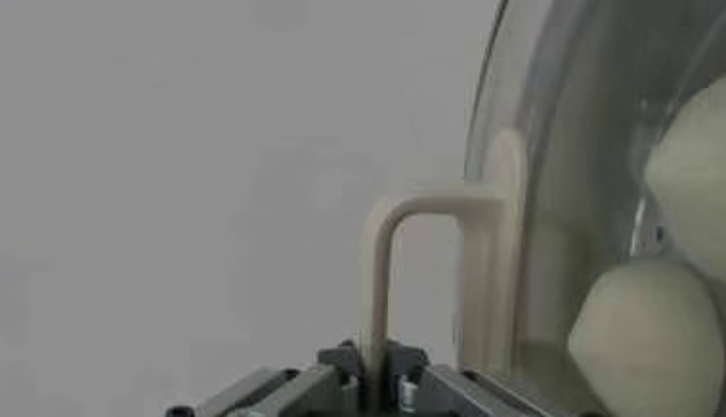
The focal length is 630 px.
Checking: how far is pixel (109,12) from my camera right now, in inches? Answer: 17.6 in
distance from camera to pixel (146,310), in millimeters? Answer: 459 mm
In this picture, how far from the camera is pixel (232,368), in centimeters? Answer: 46.5 cm
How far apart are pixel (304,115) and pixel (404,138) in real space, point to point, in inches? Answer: 2.9 in
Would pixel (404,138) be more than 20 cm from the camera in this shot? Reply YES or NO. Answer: YES
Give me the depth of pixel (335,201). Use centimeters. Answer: 46.3 cm
